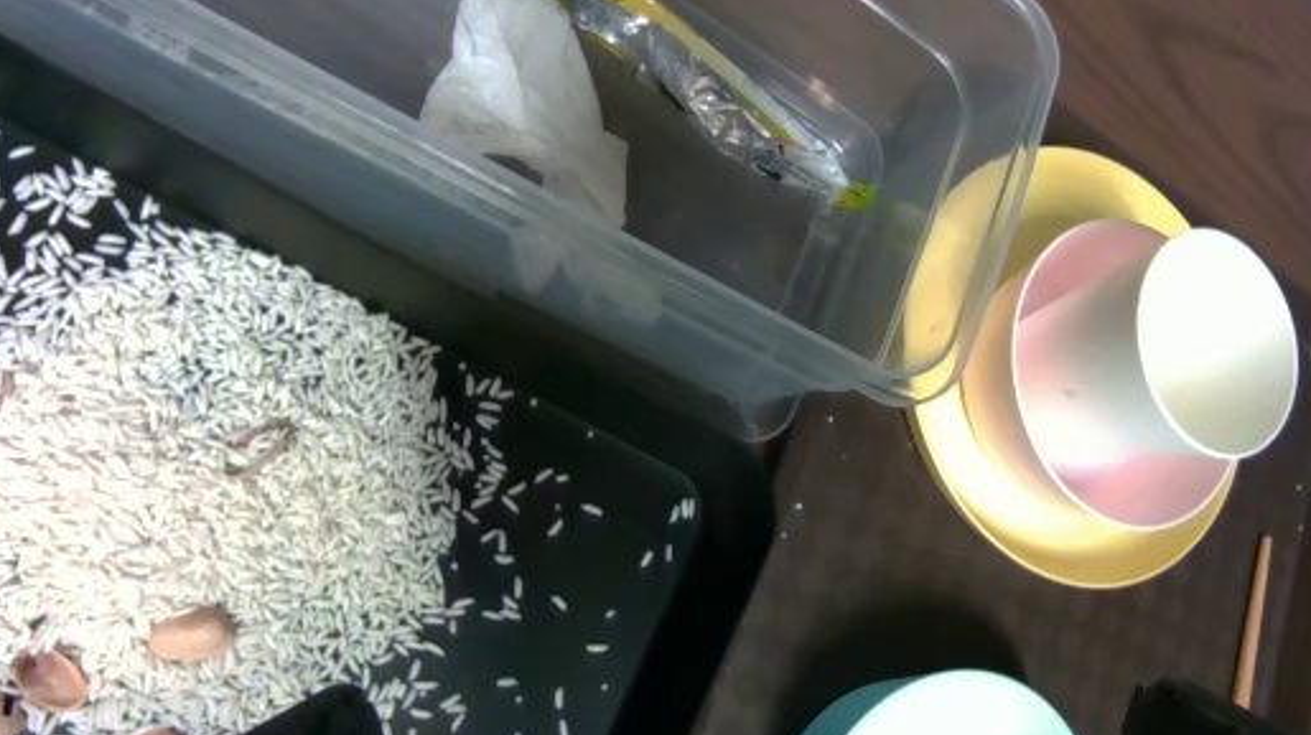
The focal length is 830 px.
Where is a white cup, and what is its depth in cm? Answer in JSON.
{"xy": [1164, 370], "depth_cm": 27.7}
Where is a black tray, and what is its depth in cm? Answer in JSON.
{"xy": [645, 459], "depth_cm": 28.5}
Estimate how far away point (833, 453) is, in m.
0.312
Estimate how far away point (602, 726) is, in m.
0.270
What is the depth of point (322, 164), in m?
0.203
